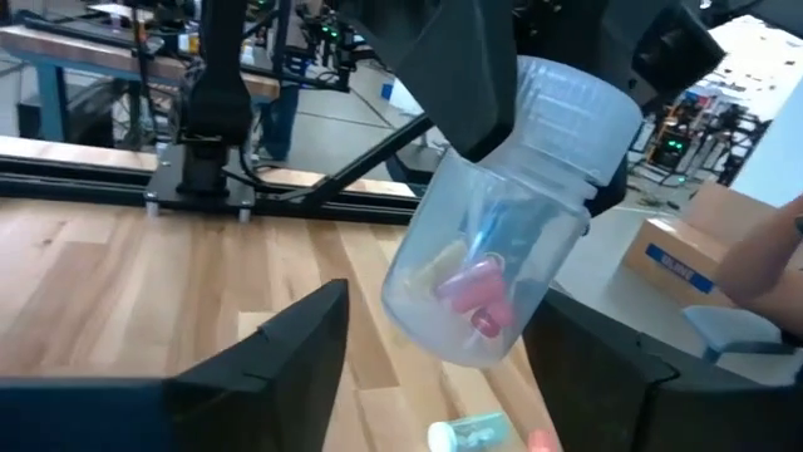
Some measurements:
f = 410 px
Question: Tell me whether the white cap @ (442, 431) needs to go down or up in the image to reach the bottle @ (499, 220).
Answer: up

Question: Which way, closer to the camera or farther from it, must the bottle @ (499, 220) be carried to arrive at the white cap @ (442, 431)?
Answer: farther

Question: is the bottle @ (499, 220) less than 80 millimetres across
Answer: yes

